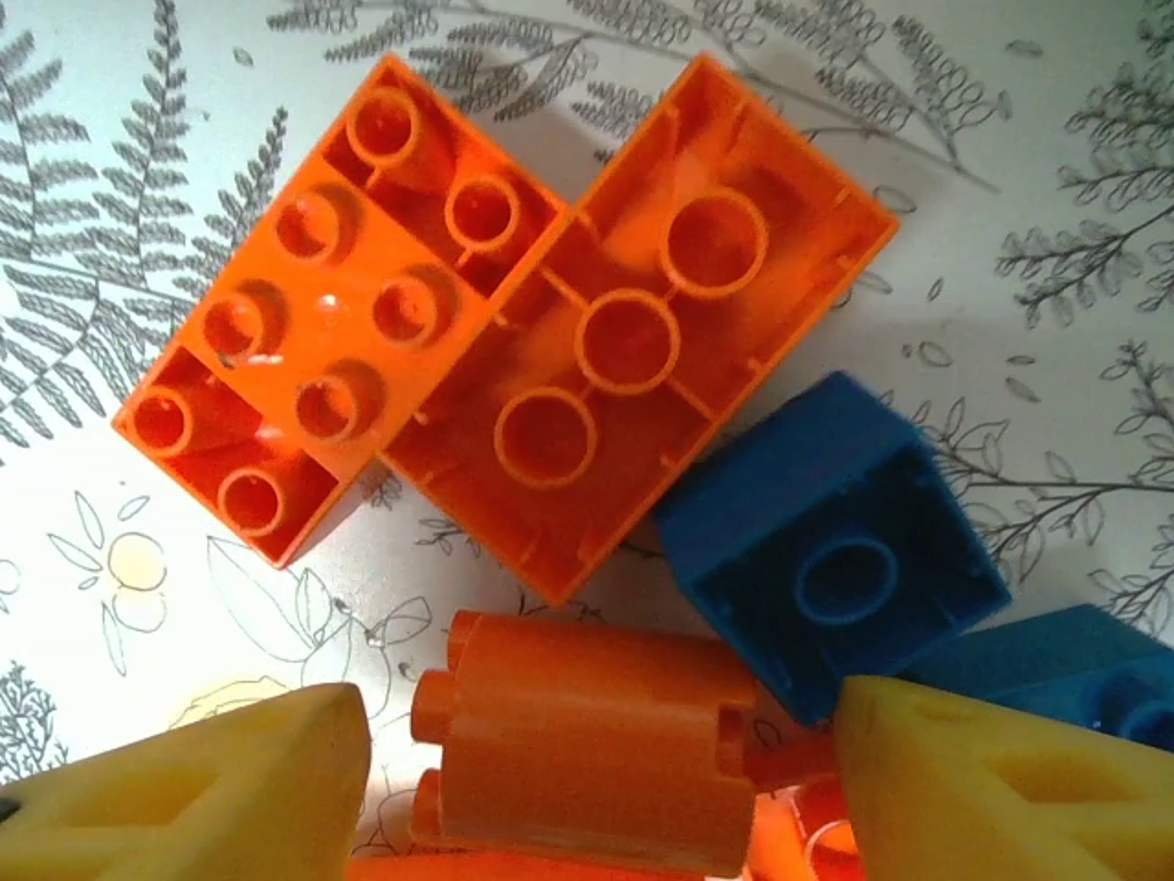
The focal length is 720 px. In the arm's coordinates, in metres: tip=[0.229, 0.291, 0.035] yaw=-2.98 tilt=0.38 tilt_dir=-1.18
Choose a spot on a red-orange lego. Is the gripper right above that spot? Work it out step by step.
Red-orange lego: at (587, 735)
Going straight down, the gripper lands at: (601, 713)
Offset right in the picture ≈ -0.001 m
Offset up in the picture ≈ 0.000 m
Picture right, in the arm's axes = (cos(yaw), sin(yaw)) = (cos(-2.98), sin(-2.98)) = (-0.987, -0.161)
Picture up, in the arm's axes = (-sin(yaw), cos(yaw)) = (0.161, -0.987)
Move = offset right × picture right + offset up × picture up = -0.001 × (-0.987, -0.161) + 0.000 × (0.161, -0.987) = (0.001, 0.000) m
New position = tip + move = (0.229, 0.291) + (0.001, 0.000) = (0.230, 0.291) m
Length of the move = √(0.001² + 0.000²) = 0.001 m
Lined up (within 0.02 m)? 0.001 < 0.02, so yes
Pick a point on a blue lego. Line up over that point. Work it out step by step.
Blue lego: at (835, 551)
Going straight down, the gripper lands at: (601, 713)
Offset right in the picture ≈ 0.031 m
Offset up in the picture ≈ 0.020 m
Picture right, in the arm's axes = (cos(yaw), sin(yaw)) = (cos(-2.98), sin(-2.98)) = (-0.987, -0.161)
Picture up, in the arm's axes = (-sin(yaw), cos(yaw)) = (0.161, -0.987)
Move = offset right × picture right + offset up × picture up = 0.031 × (-0.987, -0.161) + 0.020 × (0.161, -0.987) = (-0.027, -0.025) m
New position = tip + move = (0.229, 0.291) + (-0.027, -0.025) = (0.202, 0.266) m
Length of the move = √((-0.027)² + (-0.025)²) = 0.037 m
Lined up to begin with (within 0.02 m)? 0.037 ≥ 0.02, so no
